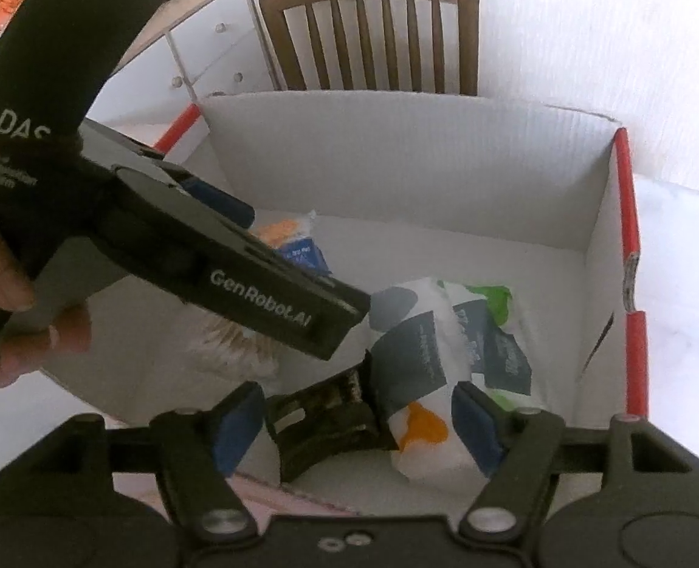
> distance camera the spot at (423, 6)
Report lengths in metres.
0.817 m
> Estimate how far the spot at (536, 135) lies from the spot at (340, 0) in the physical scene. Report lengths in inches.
32.2 in
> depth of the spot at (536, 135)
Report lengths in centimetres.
23.2 cm
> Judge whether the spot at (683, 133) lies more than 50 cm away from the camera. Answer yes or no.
yes
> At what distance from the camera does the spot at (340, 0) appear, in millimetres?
844 mm
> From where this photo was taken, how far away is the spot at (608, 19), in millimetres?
700 mm
